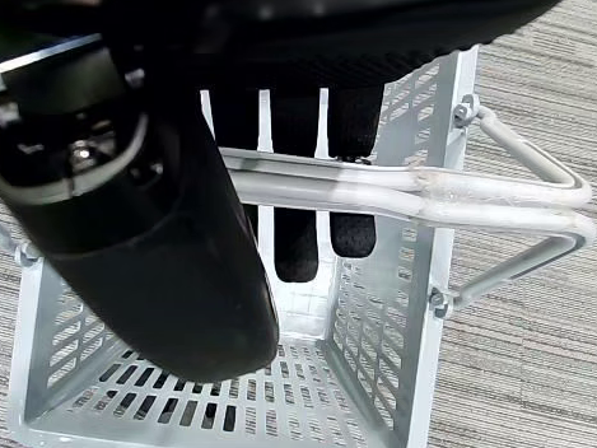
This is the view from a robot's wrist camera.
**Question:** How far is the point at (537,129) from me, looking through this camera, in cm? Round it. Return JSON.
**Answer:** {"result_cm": 71}

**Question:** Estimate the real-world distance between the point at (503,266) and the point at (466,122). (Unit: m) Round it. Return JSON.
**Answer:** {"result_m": 0.08}

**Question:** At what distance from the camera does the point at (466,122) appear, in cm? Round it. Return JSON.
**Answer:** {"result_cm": 23}

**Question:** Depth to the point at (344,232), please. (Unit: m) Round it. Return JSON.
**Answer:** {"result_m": 0.14}

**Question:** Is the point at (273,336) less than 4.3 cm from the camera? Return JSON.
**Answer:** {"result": false}

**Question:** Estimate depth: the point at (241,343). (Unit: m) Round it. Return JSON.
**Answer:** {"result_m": 0.09}

